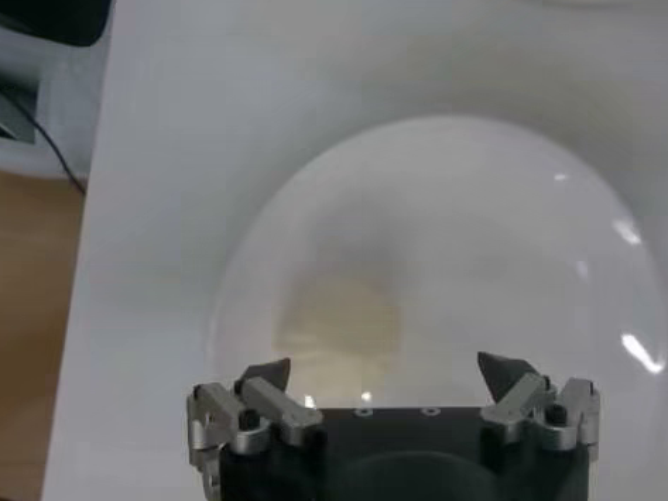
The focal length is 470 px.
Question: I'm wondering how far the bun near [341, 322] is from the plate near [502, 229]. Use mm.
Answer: 129 millimeters.

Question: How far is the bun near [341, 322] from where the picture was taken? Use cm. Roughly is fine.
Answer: 32 centimeters.

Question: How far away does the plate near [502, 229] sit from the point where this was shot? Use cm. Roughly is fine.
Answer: 32 centimeters.

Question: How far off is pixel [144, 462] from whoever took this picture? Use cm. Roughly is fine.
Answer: 32 centimeters.

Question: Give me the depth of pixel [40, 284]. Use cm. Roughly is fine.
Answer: 96 centimeters.

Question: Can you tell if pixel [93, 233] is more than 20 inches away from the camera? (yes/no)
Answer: No.

